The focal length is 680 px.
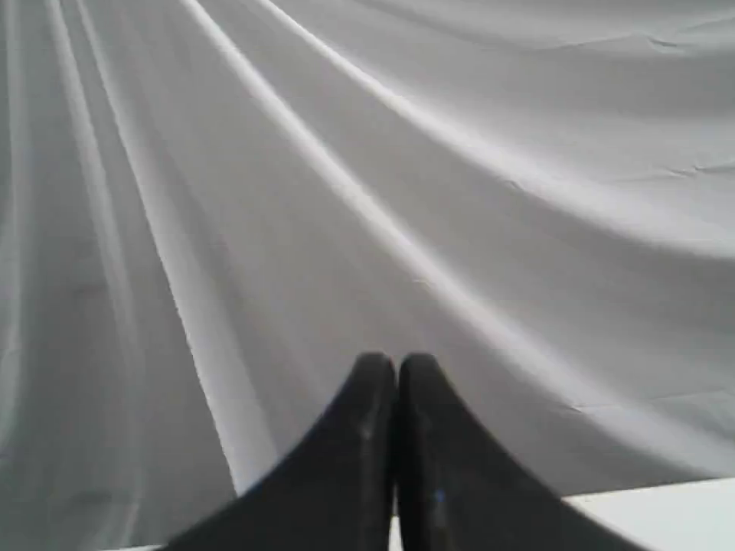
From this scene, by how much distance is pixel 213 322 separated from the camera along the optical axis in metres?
1.336

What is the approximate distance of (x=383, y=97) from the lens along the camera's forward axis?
111.9 centimetres

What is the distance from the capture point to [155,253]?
1290 mm

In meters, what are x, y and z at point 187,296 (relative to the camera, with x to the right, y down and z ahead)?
(-0.340, 0.040, 1.316)

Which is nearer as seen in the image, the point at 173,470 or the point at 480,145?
the point at 480,145

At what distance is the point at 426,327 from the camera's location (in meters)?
1.227

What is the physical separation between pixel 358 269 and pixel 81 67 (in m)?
0.568

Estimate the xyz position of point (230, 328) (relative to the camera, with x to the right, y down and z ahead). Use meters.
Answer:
(-0.265, 0.103, 1.344)

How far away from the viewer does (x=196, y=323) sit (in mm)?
1329

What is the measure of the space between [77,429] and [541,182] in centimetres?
105.3

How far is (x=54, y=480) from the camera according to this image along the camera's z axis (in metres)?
1.488

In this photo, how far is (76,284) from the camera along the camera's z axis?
131.4 cm

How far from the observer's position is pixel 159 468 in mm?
1450

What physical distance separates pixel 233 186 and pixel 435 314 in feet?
1.400

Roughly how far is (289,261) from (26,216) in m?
0.477

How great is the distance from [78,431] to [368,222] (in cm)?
76.1

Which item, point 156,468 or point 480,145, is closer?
point 480,145

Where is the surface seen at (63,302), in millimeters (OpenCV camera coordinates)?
(-574, 51, 1327)

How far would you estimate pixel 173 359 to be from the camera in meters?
1.382

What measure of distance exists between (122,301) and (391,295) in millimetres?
513
